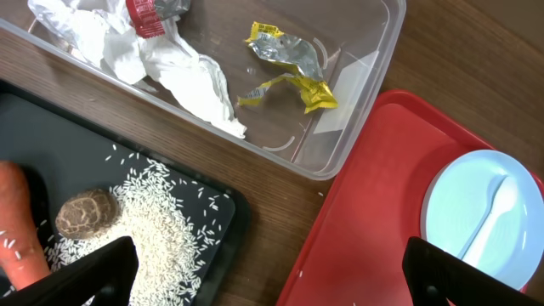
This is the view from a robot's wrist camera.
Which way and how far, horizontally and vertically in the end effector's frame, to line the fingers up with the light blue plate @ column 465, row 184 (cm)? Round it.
It's 25 cm right and 12 cm down.
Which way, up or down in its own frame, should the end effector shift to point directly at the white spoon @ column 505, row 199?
Shift down.
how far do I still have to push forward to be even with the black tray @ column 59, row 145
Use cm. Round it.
Something like 16 cm.
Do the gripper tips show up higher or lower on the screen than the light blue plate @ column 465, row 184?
The gripper tips are lower in the photo.
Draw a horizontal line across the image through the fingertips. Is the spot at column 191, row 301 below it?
Yes.
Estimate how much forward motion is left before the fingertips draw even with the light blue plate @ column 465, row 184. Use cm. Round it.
23 cm from the fingertips.
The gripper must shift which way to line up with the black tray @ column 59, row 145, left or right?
Easy: left.
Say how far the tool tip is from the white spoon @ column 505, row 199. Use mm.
The gap is 406 mm.
